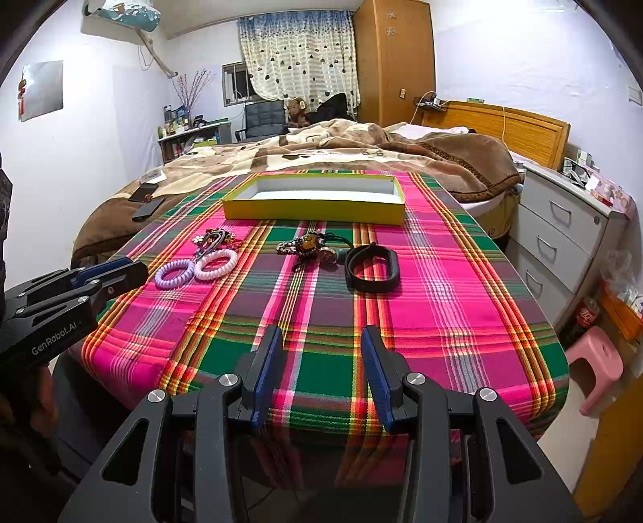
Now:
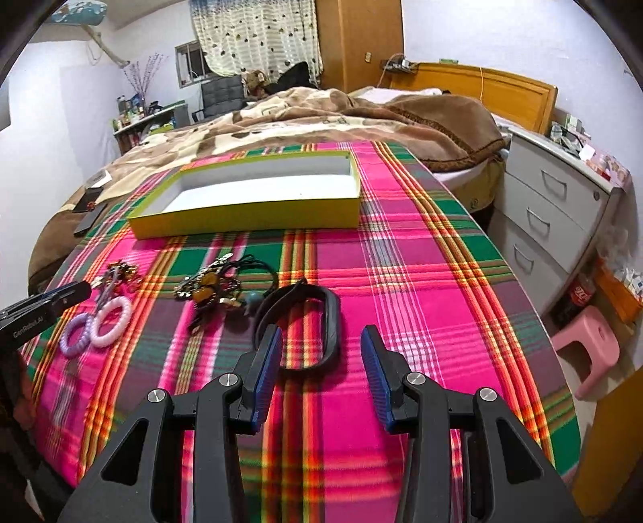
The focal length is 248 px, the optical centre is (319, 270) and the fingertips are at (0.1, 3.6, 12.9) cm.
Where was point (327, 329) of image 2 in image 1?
[391, 266]
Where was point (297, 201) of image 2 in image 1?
[362, 202]
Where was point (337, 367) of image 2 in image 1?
[396, 287]
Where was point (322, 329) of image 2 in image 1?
[386, 269]
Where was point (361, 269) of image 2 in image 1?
[406, 246]
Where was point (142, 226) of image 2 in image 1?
[236, 208]
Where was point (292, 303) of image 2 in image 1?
[364, 258]
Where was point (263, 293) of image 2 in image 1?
[347, 250]
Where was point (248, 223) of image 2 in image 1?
[326, 215]
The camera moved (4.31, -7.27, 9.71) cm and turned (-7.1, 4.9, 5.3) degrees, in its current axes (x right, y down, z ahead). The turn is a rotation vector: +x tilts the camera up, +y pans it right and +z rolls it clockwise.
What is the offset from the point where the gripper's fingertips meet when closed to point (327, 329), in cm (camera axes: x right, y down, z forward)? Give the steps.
Same point in image 1: (391, 266)
Lens distortion: small
Corrected for the turn = (391, 266) rotated by (7.1, -4.9, -5.3) degrees = (367, 230)
Shift in y = 230 − 329 = -99 px
Pixels from centre = 230 − 270 = -40 px
Depth = (focal length × move down − pixels from centre × move ahead) / shift = (248 × (-7.27) − (-40) × 9.71) / (-99) = (-1802.96 − (-388.4)) / (-99) = -1414.56 / (-99) = 14.3 cm
Right of the camera = (x − centre x) × depth / focal length = (327 − 319) × 14.3 / 248 = 0.5 cm
Down from the camera = (y − centre y) × depth / focal length = (329 − 270) × 14.3 / 248 = 3.4 cm
Offset = (right, down, depth) − fingertips = (0.5, 3.4, 14.3) − (0.1, 3.6, 12.9) = (0.4, -0.2, 1.4) cm
Between the fingers? maybe
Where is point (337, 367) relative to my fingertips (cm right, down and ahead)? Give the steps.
Same point in image 1: (396, 287)
Lens distortion: small
Corrected for the turn = (396, 287) rotated by (7.1, -4.9, -5.3) degrees = (373, 250)
Shift in y = 250 − 367 = -117 px
Pixels from centre = 250 − 270 = -20 px
Depth = (focal length × move down − pixels from centre × move ahead) / shift = (248 × (-7.27) − (-20) × 9.71) / (-117) = (-1802.96 − (-194.2)) / (-117) = -1608.76 / (-117) = 13.8 cm
Right of the camera ≈ 1.1 cm
Down from the camera ≈ 5.8 cm
Offset = (right, down, depth) − fingertips = (1.1, 5.8, 13.8) − (0.1, 3.6, 12.9) = (1.0, 2.2, 0.9) cm
Between the fingers? no
